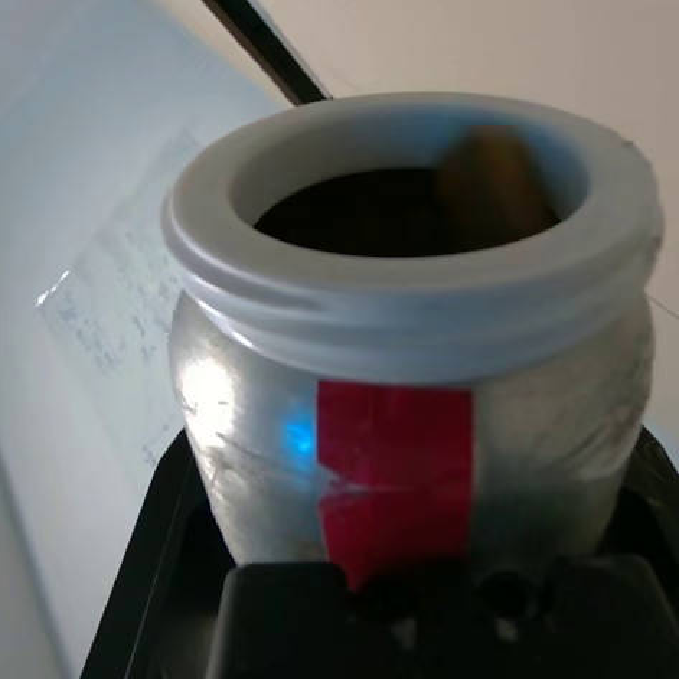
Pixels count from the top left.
Q1. How wide do my fingers need to spread to hold the red label? Answer in millimetres. A rough figure will do.
A1. approx. 14 mm

Q2. How far off is the bottle at (400,408) from the red label at (395,441)? Answer in millimetres. A rough figure will do.
A2. approx. 3 mm

Q3. Range to the red label? Answer in millimetres. A rough figure will do.
A3. approx. 60 mm

Q4. Give me the range from the camera to the bottle. Answer in millimetres. A rough figure will do.
A4. approx. 60 mm

